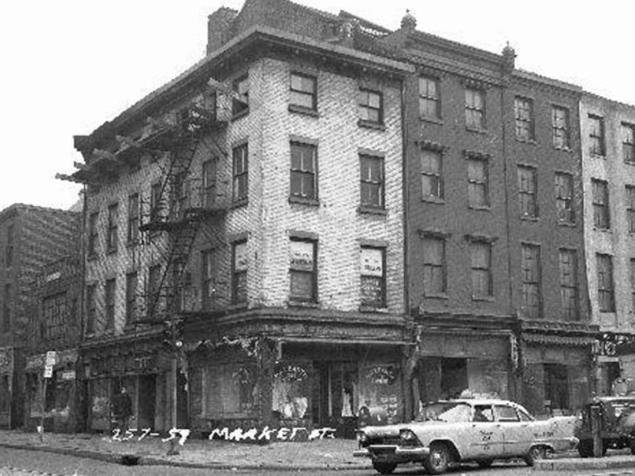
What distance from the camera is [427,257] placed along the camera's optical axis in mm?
32977

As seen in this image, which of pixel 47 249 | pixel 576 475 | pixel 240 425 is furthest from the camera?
pixel 47 249

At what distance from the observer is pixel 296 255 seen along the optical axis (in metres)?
29.8

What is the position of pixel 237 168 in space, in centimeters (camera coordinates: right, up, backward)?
(-273, 237, -3119)

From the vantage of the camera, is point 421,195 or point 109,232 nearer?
point 421,195

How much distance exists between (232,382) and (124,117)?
1417 cm

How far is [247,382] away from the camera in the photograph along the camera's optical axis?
29.4 m

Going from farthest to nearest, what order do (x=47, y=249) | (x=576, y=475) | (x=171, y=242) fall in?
(x=47, y=249), (x=171, y=242), (x=576, y=475)

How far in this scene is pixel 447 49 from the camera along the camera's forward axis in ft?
115

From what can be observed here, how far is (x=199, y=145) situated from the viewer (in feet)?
110

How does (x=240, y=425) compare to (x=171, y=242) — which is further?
(x=171, y=242)

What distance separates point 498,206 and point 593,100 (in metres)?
7.80

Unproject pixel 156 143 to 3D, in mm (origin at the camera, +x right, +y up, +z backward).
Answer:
(-6043, 3536, -34382)

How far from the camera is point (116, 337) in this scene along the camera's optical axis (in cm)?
3847

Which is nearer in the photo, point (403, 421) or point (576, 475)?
point (576, 475)

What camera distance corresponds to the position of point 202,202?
1303 inches

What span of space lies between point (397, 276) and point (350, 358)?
11.2 feet

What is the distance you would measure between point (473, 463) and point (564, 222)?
18019 millimetres

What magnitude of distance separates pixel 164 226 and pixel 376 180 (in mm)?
7861

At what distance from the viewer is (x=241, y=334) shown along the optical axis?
29162mm

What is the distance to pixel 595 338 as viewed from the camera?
36.9 meters

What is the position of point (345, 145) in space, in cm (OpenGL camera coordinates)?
(97, 320, -3145)

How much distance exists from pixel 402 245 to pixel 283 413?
748 centimetres
